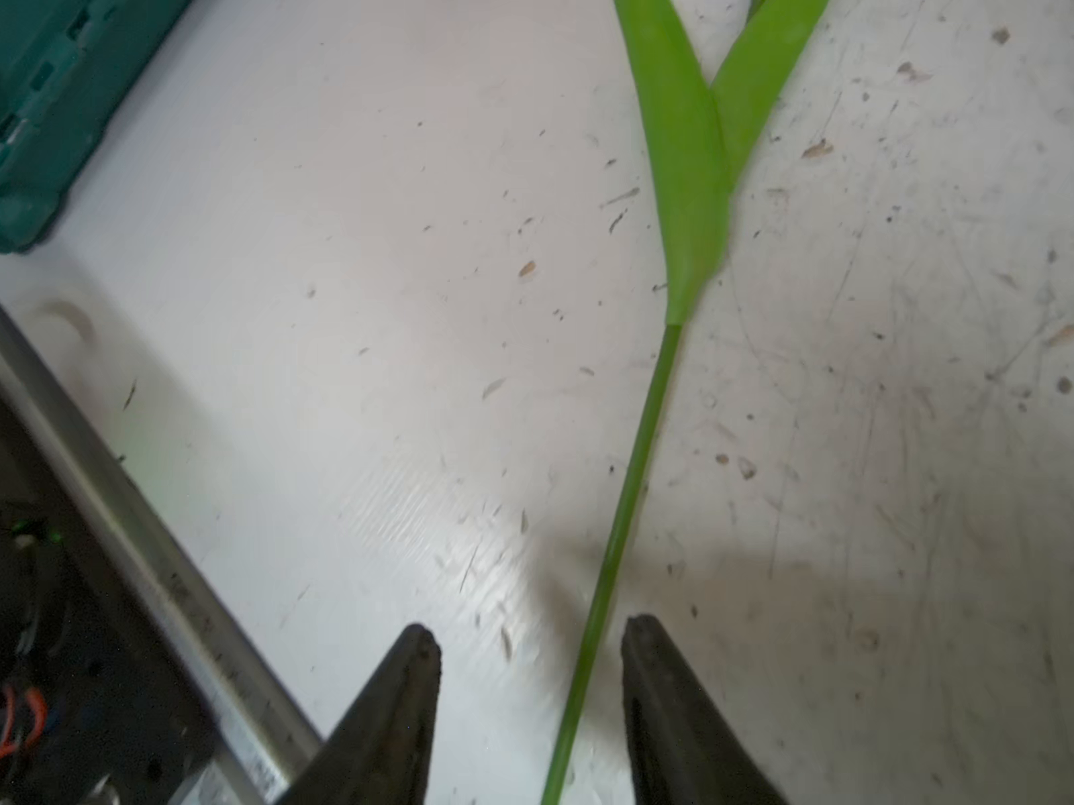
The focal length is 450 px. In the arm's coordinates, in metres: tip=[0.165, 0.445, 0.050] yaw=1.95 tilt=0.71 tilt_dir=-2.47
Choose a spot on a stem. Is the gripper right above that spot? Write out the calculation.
Stem: at (594, 630)
Spot straight below the gripper: (556, 606)
Gap right in the image ~ 0.012 m
Gap up in the image ~ -0.006 m
Image right, in the arm's axes = (cos(yaw), sin(yaw)) = (cos(1.95), sin(1.95)) = (-0.370, 0.929)
Image up, in the arm's axes = (-sin(yaw), cos(yaw)) = (-0.929, -0.370)
Move = gap right * image right + gap up * image up = 0.012 * (-0.370, 0.929) + (-0.006) * (-0.929, -0.370) = (0.001, 0.013) m
Target = tip + move = (0.165, 0.445) + (0.001, 0.013) = (0.166, 0.458) m
Length of the move = sqrt(0.001**2 + 0.013**2) = 0.013 m
Lined up (within 0.02 m)? 0.013 < 0.02, so yes
